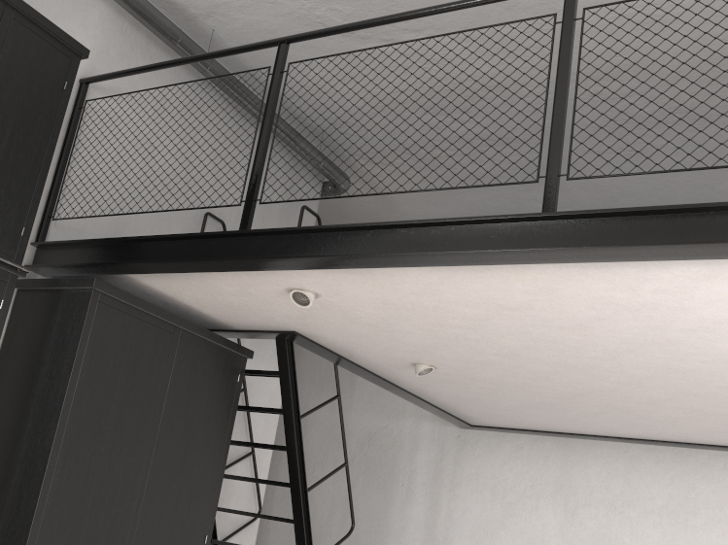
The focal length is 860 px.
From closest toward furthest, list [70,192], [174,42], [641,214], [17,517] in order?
[641,214] < [17,517] < [70,192] < [174,42]

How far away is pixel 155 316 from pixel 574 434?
3.77m

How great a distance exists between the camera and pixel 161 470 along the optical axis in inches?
187

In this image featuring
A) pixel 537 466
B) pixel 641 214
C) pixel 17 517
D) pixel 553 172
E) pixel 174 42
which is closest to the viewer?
pixel 641 214

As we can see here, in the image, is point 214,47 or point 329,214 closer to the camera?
point 214,47

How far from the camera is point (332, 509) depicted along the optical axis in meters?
7.95

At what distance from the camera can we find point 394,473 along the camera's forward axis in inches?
306

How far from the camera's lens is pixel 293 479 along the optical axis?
543 centimetres

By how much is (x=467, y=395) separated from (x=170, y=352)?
2.33 m

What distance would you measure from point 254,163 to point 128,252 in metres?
0.84

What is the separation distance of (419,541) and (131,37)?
4734mm

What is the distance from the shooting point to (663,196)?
719 centimetres

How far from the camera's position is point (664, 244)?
9.84 feet

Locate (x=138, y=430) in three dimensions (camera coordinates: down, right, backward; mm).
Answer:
(857, -1220, -4600)

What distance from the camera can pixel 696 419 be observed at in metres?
5.70

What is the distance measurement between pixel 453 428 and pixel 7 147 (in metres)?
4.77

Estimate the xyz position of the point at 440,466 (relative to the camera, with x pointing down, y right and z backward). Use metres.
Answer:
(1.71, 0.67, -7.59)

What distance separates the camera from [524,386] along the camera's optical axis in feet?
18.3

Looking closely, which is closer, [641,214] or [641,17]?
[641,214]

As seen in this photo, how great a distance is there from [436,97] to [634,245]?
3.40m

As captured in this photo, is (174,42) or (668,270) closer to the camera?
(668,270)

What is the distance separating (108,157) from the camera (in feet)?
17.2

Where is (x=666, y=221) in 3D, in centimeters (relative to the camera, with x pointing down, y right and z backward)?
(-18, 106, -307)
